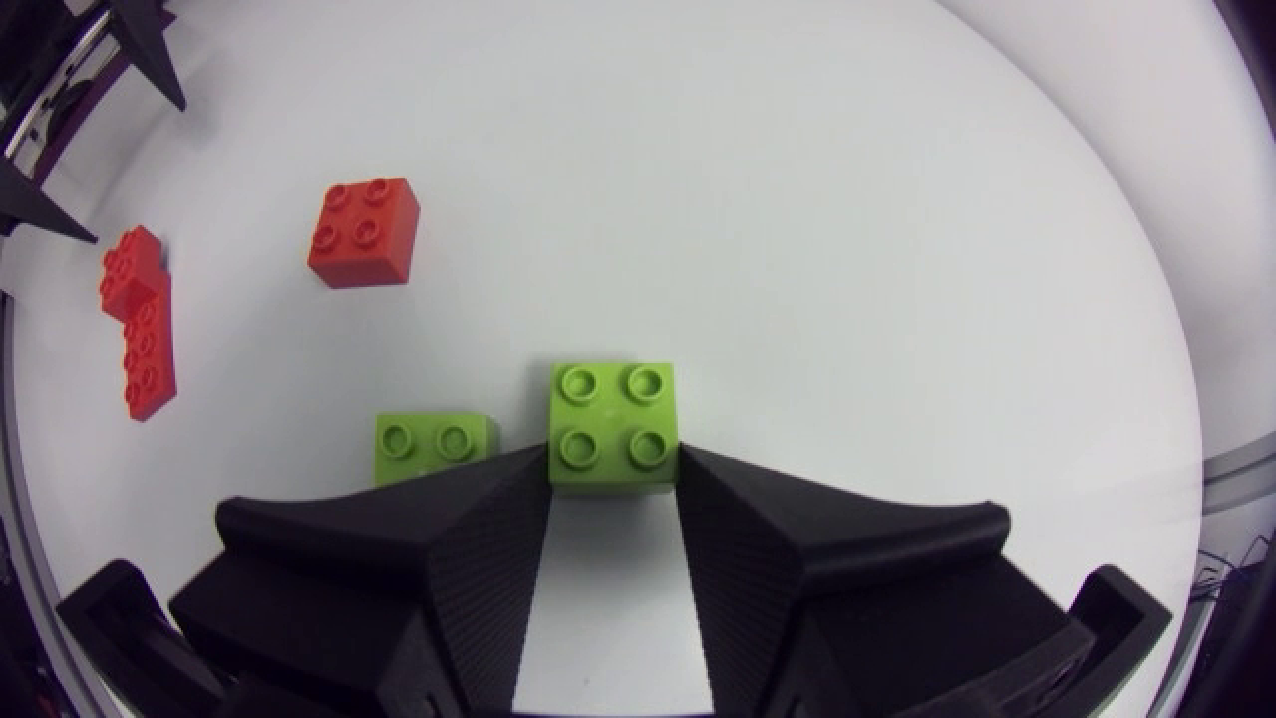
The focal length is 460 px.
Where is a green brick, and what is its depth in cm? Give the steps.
Position in the image: (613, 409)
Edges: (613, 363), (613, 491)
Size in pixels = 491 - 363 = 128 px
Real size ≈ 3.2 cm
Depth = focal length · real size / size in pixels = 460 · 3.2 / 128 = 11.5 cm
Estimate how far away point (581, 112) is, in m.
0.169
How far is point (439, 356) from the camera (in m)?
0.131
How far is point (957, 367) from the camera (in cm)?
14.5
